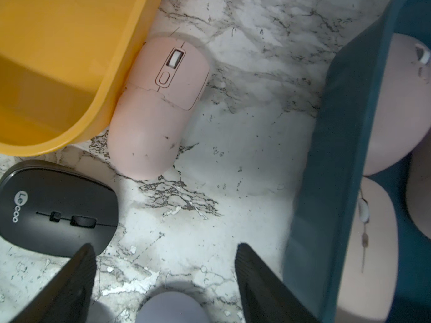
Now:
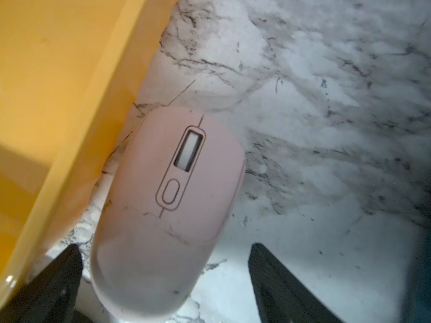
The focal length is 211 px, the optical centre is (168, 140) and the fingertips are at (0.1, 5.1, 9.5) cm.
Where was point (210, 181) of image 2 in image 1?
[188, 76]
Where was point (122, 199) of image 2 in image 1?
[134, 84]
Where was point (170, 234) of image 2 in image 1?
[163, 100]
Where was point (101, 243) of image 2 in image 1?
[119, 113]
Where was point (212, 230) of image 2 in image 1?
[189, 103]
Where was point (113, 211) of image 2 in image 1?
[128, 92]
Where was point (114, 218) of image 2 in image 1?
[129, 95]
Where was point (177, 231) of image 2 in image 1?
[168, 99]
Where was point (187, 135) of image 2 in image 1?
[174, 51]
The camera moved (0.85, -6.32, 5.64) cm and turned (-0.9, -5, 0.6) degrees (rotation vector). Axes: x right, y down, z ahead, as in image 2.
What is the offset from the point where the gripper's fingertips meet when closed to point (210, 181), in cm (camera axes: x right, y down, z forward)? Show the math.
Match in image 1: (188, 76)
Lens distortion: small, but non-square pixels can throw off triangulation
Depth by eye ≈ 9.5 cm
Right of the camera = (x - centre x) * depth / focal length = (210 - 168) * 9.5 / 211 = 1.9 cm
Down from the camera = (y - centre y) * depth / focal length = (181 - 140) * 9.5 / 211 = 1.8 cm
Offset = (right, down, depth) - fingertips = (1.9, 1.8, 9.5) - (0.1, 5.1, 9.5) = (1.8, -3.3, 0.0) cm
If I closed now, would that point be between the fingertips? no
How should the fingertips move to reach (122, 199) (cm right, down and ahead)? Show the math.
Match in image 1: (134, 84)
Lens distortion: small, but non-square pixels can throw off triangulation
Depth by eye ≈ 9.3 cm
Right of the camera ≈ -2.0 cm
Down from the camera ≈ 2.4 cm
Offset = (right, down, depth) - fingertips = (-2.0, 2.4, 9.3) - (0.1, 5.1, 9.5) = (-2.1, -2.7, -0.2) cm
If I closed now, would that point be between the fingertips? no
